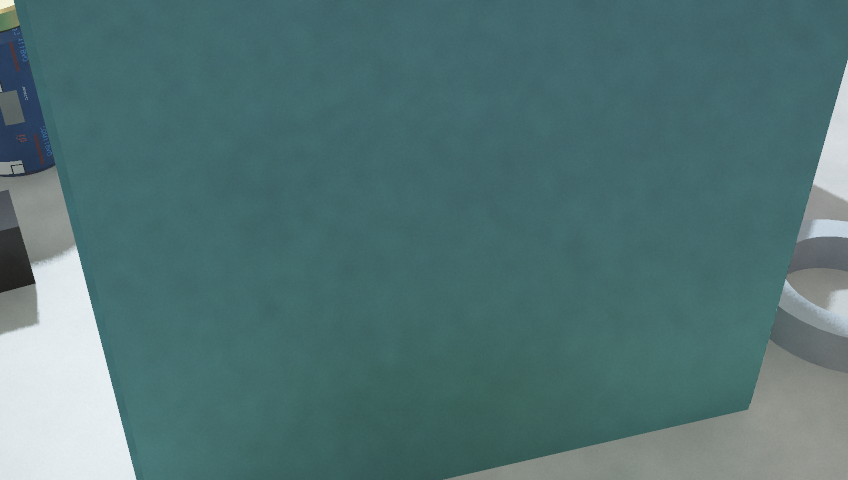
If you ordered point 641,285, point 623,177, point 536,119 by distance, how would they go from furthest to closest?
point 641,285 → point 623,177 → point 536,119

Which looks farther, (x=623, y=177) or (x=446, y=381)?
(x=446, y=381)

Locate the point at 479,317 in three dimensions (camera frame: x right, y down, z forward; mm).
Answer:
(23, 33, 418)

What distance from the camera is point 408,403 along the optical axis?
0.436 meters

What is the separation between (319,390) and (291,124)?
5.05 inches

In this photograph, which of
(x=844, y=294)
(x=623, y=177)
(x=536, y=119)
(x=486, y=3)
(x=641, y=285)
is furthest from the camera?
(x=844, y=294)

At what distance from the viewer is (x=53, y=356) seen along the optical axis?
541 millimetres

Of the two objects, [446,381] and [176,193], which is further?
[446,381]

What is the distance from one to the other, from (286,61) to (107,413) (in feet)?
0.858

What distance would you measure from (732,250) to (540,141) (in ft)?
0.395

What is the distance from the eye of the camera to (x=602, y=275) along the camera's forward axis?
0.424 metres

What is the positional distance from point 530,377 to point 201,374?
0.148 meters

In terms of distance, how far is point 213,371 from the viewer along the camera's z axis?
39.4cm

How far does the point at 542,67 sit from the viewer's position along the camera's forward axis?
1.164ft

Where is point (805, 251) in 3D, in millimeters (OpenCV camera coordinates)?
(229, 7, 596)

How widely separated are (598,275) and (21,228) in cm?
39.5

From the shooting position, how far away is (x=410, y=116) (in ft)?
1.152

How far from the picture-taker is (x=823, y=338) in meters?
0.527

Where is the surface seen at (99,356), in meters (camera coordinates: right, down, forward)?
(-0.177, 0.064, 0.541)

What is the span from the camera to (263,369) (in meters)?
0.400

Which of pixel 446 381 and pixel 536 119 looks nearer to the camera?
pixel 536 119

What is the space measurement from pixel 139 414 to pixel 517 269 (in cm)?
16.3

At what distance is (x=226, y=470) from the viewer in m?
0.428
